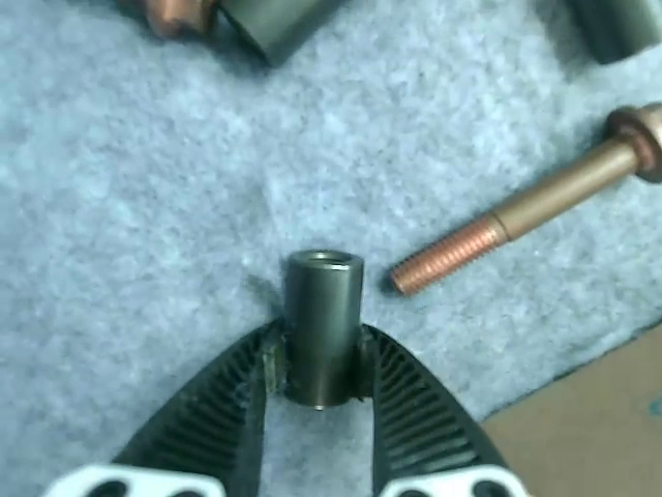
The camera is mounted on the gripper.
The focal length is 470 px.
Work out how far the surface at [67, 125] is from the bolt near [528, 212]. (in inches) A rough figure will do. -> 4 in
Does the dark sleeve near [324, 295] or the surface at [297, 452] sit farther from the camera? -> The surface at [297, 452]
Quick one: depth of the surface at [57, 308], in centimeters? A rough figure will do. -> 11 cm
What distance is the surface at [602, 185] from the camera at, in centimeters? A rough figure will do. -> 11 cm
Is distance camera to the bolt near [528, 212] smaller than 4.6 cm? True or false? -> False
